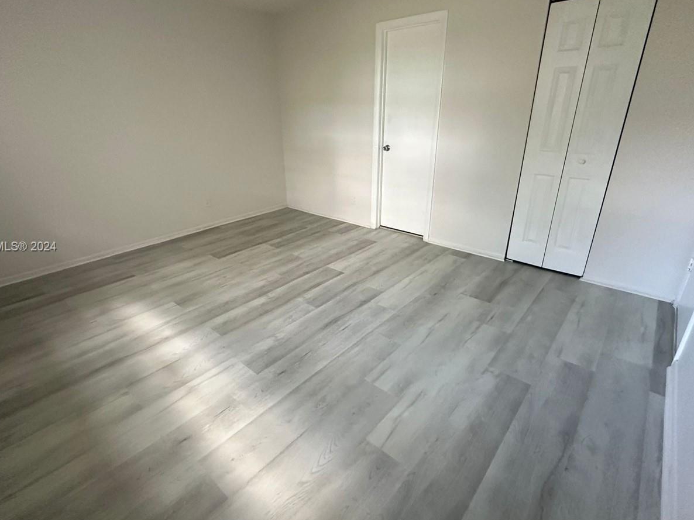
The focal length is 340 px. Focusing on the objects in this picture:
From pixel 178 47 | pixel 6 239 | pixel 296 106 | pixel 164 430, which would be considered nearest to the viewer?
pixel 164 430

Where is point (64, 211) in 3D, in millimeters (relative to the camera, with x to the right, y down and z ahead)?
(-2714, -472, 3127)

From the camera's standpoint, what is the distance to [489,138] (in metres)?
3.18

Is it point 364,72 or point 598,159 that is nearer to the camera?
point 598,159

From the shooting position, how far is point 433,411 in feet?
5.84

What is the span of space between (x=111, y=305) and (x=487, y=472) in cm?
277

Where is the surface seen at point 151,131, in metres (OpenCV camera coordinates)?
(-2.11, -1.40, 3.53)

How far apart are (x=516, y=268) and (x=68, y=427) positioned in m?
3.45

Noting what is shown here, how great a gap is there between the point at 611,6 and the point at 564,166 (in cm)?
111

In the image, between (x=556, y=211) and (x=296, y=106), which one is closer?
(x=556, y=211)

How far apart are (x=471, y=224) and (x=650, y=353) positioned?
1.73 metres

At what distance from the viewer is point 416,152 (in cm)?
372

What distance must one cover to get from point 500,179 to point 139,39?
12.4 ft

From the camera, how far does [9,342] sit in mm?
2204

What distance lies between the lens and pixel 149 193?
3.68 meters

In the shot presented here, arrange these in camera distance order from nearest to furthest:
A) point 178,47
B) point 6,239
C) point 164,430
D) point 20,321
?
1. point 164,430
2. point 20,321
3. point 6,239
4. point 178,47

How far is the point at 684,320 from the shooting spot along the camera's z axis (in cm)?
226

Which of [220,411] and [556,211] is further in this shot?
[556,211]

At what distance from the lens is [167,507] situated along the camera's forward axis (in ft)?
4.37

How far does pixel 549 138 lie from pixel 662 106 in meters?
0.68

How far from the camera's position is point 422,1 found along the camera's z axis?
3.15 meters

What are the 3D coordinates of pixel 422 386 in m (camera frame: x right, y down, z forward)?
(0.41, 0.69, 1.93)

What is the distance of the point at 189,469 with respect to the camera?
147 cm
